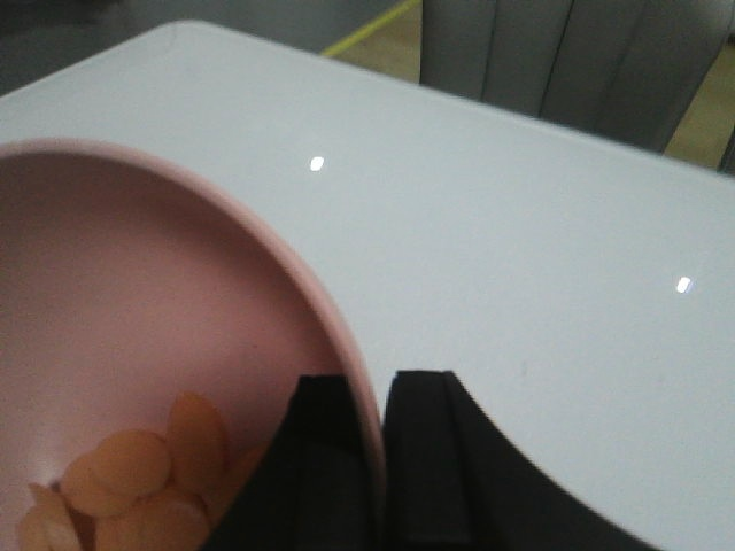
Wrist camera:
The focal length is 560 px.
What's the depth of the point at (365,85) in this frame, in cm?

66.2

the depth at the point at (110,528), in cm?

14.9

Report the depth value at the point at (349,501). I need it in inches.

3.0

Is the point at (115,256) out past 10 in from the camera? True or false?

False.

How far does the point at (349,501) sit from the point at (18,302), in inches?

4.3

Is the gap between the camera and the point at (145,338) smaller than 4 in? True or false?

False.

